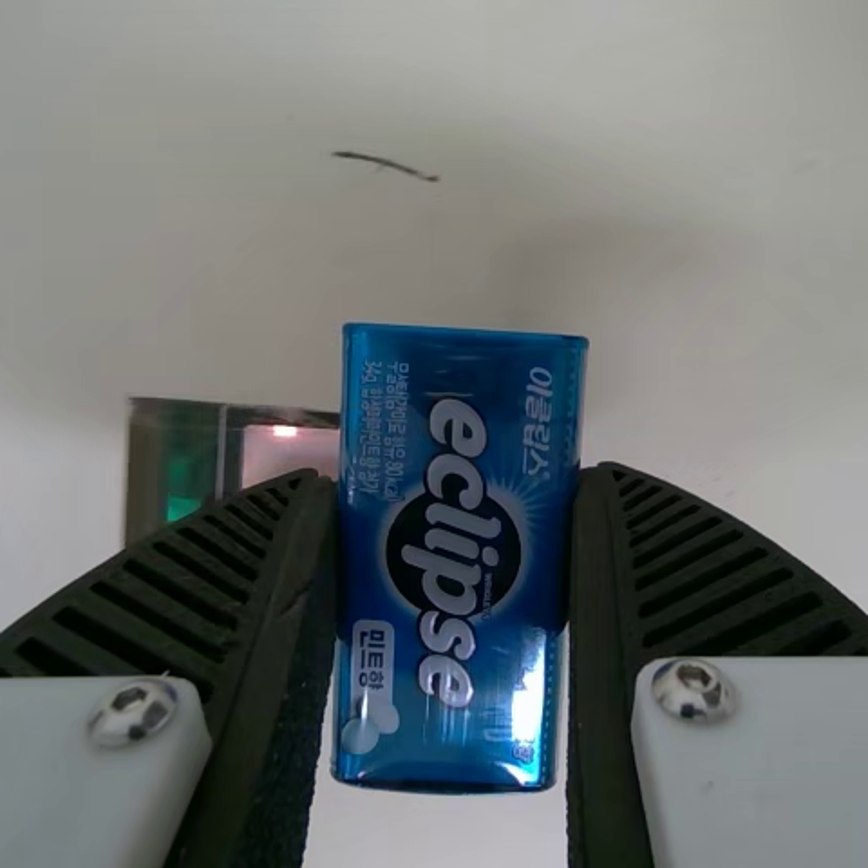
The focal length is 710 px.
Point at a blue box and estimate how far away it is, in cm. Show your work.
Pixel: (462, 420)
Endpoints: (439, 789), (466, 332)
Size in the image = sqrt((466 - 439)**2 + (789 - 332)**2) = 458 px
Actual size ~ 7.4 cm
Distance from the camera = focal length * actual size / size in the image = 710 * 7.4 / 458 = 11.5 cm
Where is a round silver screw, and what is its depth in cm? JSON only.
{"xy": [132, 713], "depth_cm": 6.4}
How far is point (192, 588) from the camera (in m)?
0.090
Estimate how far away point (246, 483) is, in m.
0.158
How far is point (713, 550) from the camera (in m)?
0.100
